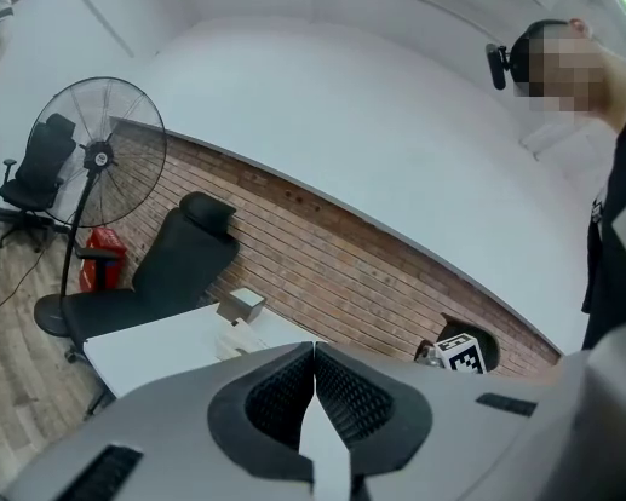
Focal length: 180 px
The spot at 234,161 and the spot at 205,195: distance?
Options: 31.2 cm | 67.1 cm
31.2 cm

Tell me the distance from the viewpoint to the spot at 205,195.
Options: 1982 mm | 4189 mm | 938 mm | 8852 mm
938 mm

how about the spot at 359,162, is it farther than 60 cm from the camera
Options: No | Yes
Yes

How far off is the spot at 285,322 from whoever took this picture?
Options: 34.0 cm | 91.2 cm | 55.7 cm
91.2 cm

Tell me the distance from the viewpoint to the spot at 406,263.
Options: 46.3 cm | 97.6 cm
97.6 cm

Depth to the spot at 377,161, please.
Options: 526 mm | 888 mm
888 mm

